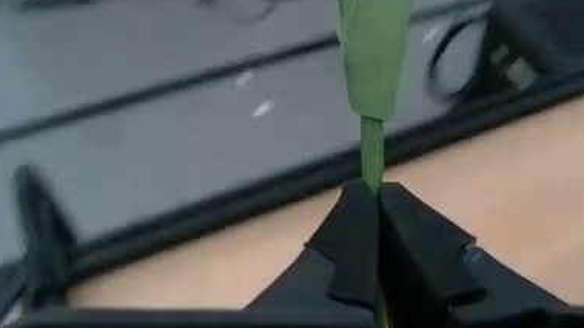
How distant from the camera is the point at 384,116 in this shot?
98 millimetres

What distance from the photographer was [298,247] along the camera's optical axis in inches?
13.67

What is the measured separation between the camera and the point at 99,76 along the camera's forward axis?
188.1 centimetres

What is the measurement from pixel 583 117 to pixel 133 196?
4.360 ft

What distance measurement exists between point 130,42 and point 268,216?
1.83 metres

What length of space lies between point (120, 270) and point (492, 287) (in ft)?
1.05

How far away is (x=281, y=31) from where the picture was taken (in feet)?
6.57

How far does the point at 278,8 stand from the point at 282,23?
11.8cm

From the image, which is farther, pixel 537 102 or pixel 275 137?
pixel 275 137

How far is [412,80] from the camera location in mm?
1733

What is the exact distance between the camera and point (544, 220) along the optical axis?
34.8 cm

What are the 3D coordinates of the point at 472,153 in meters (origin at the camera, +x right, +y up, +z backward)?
(0.144, 0.009, -0.390)

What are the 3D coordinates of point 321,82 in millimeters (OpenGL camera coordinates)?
(107, 294, -1775)

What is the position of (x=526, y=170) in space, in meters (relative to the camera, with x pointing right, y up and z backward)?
(0.182, -0.005, -0.376)

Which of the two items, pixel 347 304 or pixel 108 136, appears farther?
pixel 108 136

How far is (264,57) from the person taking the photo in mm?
1887

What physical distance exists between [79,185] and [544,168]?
145.2cm

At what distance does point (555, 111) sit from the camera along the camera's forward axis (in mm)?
413

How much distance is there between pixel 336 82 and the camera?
1.77 m

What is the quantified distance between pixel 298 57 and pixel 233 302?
1624 millimetres

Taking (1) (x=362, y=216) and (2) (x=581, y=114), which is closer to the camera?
(1) (x=362, y=216)

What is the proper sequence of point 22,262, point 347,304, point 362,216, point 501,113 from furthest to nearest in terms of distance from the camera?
point 501,113
point 22,262
point 362,216
point 347,304

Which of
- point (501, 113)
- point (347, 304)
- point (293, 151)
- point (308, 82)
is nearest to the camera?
point (347, 304)
